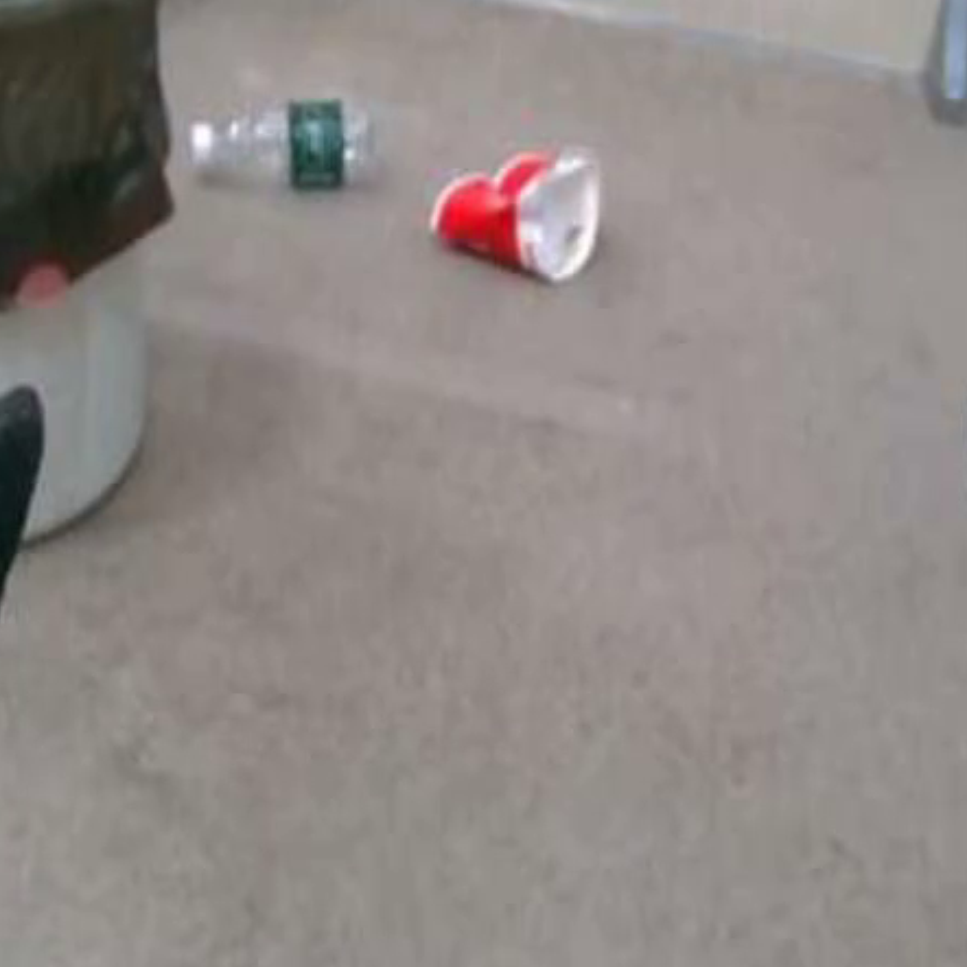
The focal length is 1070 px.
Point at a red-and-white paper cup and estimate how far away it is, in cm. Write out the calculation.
Location: (528, 217)
Endpoints: (432, 215), (598, 215)
Span in pixels = 598 - 432 = 166 px
Actual span ≈ 14.8 cm
Distance = focal length × actual span / span in pixels = 1070 × 14.8 / 166 = 95.4 cm
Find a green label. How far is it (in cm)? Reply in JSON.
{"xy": [318, 119], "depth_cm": 103.6}
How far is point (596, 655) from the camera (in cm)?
58.7
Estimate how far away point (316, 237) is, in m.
0.962
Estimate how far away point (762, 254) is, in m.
1.005
